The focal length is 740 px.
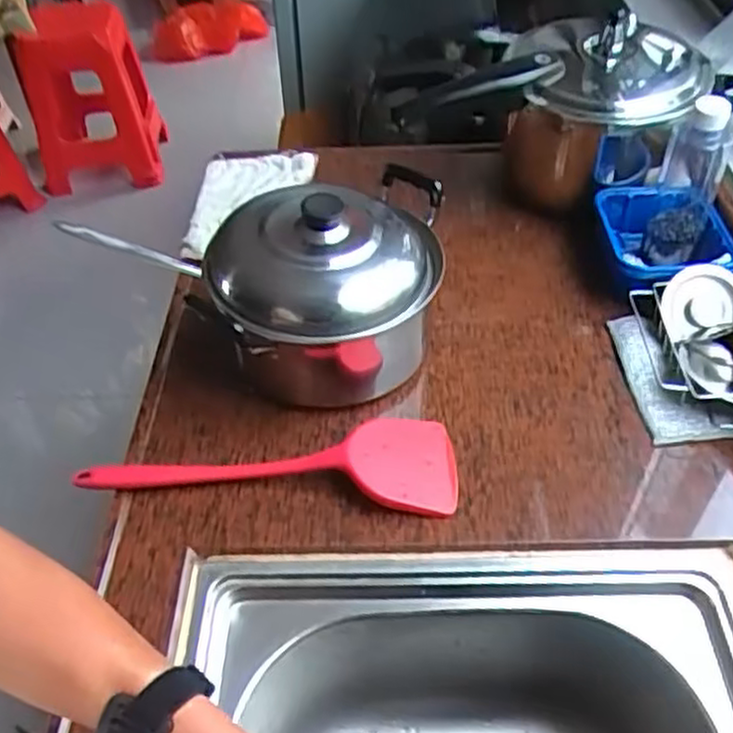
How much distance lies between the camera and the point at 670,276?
2.375 ft

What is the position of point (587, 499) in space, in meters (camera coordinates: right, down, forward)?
(0.183, 0.110, 0.609)

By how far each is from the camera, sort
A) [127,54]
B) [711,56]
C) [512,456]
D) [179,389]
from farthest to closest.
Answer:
1. [127,54]
2. [711,56]
3. [179,389]
4. [512,456]

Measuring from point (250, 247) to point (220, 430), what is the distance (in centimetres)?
17.0

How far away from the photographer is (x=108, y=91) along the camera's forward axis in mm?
2446

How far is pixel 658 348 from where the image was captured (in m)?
0.722

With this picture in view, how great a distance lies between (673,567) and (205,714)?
0.377m

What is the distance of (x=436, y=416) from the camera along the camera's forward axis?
68.5cm

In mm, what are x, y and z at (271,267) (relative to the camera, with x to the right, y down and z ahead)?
(-80, -84, 623)

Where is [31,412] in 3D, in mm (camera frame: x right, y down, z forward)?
(-1048, 144, 2289)

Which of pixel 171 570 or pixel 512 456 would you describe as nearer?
pixel 171 570

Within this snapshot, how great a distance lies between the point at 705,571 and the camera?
574mm

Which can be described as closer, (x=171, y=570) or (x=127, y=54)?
(x=171, y=570)

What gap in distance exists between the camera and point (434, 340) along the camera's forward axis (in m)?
0.743

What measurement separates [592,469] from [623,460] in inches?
1.22

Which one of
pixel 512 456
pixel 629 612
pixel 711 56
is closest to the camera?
pixel 629 612

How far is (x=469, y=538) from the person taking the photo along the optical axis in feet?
1.934

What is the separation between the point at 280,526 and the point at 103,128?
7.548ft

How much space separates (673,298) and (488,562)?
33.4cm

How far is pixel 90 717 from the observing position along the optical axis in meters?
0.383

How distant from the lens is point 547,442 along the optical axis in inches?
25.81

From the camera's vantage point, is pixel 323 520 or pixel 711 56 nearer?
pixel 323 520

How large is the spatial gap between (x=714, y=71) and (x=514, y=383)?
44.5 cm
